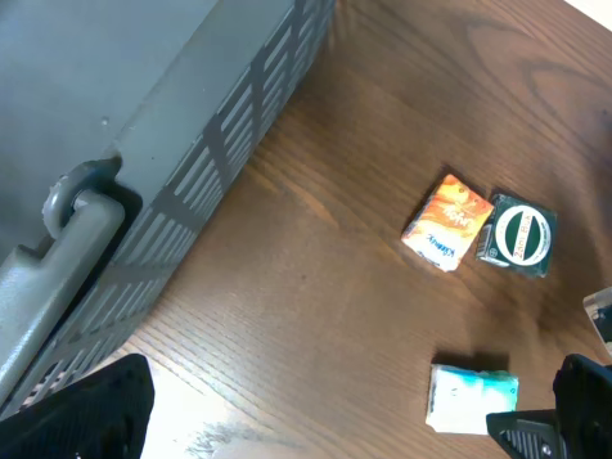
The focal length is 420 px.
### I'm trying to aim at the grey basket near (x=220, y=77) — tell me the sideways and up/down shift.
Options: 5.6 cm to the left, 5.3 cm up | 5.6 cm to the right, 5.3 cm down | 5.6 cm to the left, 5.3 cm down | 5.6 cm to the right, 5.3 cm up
5.6 cm to the left, 5.3 cm up

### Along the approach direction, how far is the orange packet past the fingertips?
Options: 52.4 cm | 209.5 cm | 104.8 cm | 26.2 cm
26.2 cm

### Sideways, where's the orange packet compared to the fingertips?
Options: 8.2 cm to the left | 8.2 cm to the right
8.2 cm to the right

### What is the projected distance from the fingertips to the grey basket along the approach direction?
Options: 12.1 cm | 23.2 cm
12.1 cm

